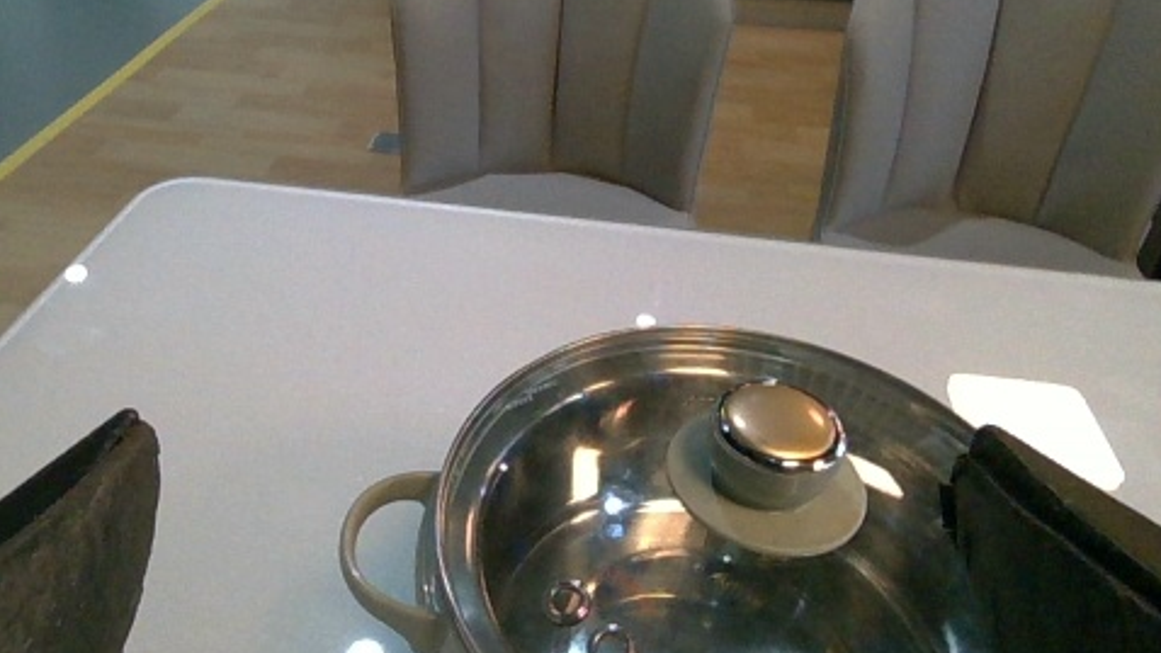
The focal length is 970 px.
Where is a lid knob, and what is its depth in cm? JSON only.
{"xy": [780, 445], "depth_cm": 31.9}
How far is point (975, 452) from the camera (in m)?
0.099
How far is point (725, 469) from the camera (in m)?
0.323
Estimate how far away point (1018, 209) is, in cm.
140.5
